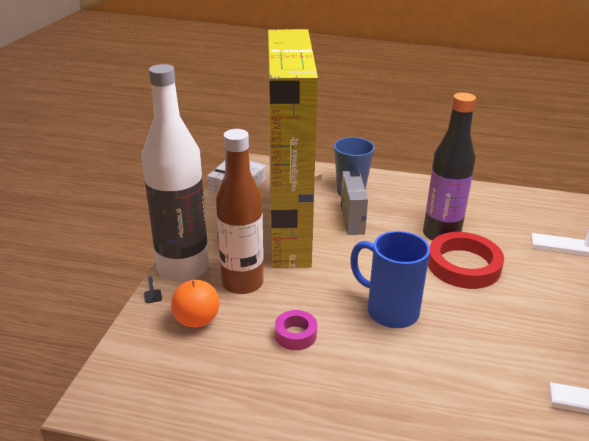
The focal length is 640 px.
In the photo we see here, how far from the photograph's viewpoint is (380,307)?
828mm

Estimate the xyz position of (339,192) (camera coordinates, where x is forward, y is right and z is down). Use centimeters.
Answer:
(110.9, 7.7, -4.8)

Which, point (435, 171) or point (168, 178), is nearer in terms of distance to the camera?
point (168, 178)

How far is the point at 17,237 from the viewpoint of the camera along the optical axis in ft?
7.232

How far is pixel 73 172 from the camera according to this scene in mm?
2587

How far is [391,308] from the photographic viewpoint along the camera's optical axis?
81.9 centimetres

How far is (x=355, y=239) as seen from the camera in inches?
39.47

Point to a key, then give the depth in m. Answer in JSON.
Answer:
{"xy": [152, 293], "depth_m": 0.884}

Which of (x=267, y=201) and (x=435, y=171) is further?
(x=267, y=201)

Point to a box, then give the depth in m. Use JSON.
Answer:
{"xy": [291, 146], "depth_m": 0.828}

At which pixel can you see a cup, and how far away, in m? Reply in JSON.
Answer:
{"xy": [353, 161], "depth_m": 1.049}

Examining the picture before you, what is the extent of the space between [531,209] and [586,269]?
0.549ft

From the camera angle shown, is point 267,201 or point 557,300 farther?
point 267,201

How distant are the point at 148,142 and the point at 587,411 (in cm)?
61.1

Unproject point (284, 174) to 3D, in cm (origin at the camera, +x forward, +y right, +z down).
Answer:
(85.1, -1.3, -6.1)

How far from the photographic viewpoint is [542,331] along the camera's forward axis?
833 millimetres

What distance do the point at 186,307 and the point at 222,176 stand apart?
359 millimetres

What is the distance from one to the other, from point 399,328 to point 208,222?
369 mm

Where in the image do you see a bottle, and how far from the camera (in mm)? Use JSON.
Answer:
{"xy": [239, 219], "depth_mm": 820}

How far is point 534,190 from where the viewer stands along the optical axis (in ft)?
3.712

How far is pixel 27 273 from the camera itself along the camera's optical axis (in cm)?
204.1
